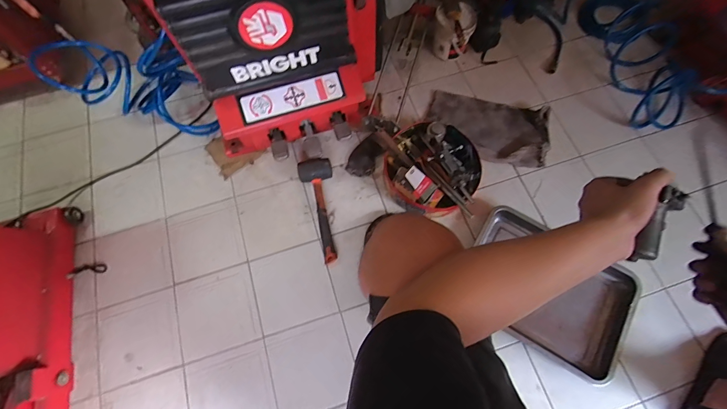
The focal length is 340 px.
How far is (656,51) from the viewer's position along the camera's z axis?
3.558 feet

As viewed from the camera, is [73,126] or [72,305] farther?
[73,126]

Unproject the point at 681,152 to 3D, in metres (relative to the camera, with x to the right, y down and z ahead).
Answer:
(0.968, -0.158, 1.039)

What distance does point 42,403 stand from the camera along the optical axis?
0.744 meters

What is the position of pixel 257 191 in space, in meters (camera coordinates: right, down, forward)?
(-0.305, -0.037, 0.978)

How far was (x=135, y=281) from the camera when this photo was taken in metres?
0.892

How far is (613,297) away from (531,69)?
2.398 feet

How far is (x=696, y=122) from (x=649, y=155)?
0.240 m

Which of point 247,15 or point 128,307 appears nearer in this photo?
point 247,15

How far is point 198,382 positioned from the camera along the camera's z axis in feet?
2.642

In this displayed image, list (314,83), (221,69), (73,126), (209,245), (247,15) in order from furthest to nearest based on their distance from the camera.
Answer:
(73,126), (209,245), (314,83), (221,69), (247,15)

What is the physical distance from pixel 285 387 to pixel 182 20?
78.5cm

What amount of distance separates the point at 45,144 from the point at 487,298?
1.349m

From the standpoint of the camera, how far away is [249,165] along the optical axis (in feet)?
3.307

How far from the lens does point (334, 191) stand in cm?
97.1

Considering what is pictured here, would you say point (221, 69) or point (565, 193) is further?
point (565, 193)

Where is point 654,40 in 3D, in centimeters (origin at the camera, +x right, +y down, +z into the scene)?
(93.0, -52.6, 109.0)

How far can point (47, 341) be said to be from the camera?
0.795m

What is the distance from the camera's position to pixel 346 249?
914mm

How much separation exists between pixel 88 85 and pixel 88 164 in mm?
230

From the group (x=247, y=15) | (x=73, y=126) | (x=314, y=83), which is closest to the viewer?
(x=247, y=15)

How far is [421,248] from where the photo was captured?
377 mm

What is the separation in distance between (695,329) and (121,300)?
4.707 feet
